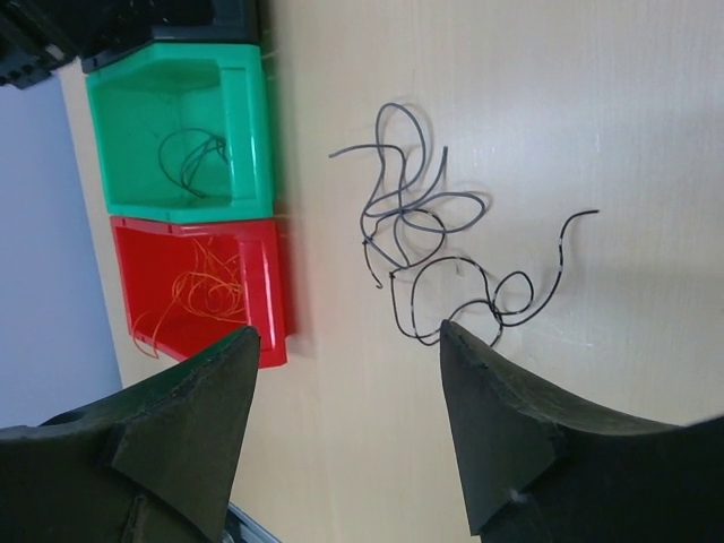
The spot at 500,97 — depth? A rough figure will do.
roughly 229 millimeters

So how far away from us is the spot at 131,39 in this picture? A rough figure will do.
roughly 315 millimeters

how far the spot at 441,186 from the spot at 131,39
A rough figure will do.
roughly 246 millimeters

